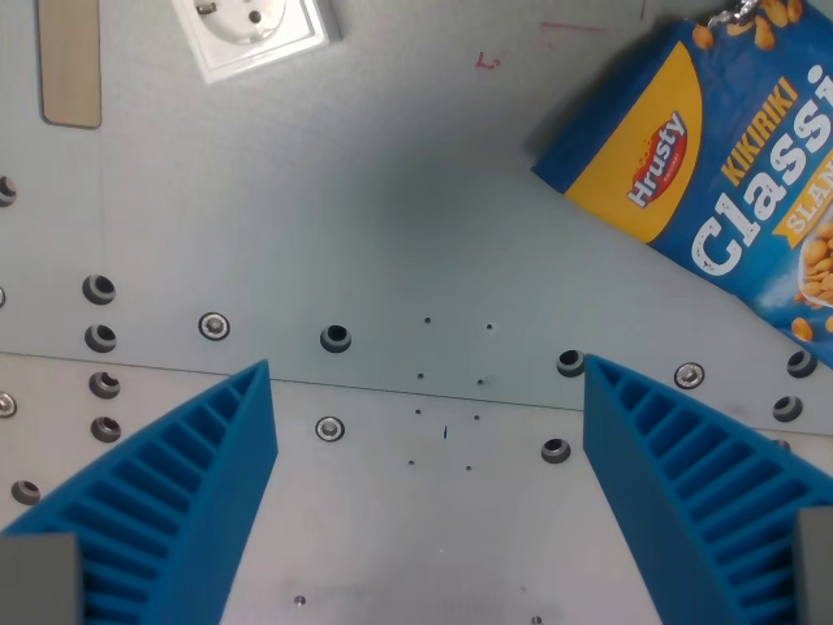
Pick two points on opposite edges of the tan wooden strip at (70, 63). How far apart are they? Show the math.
Actual span ≈ 3.1 cm
Edge pixels: (39, 65), (99, 63)
Apparent span = √((99 - 39)² + (65 - 63)²) = 60 px
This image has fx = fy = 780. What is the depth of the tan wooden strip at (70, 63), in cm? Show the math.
Depth = focal length · actual span / apparent span = 780 · 3.1 / 60 = 40.3 cm
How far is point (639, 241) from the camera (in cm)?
43.8
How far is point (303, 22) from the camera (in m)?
0.349
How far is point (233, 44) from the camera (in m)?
0.353
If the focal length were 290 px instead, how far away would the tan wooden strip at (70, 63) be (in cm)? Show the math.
Depth = focal length · actual span / apparent span = 290 · 3.1 / 60 = 15.0 cm
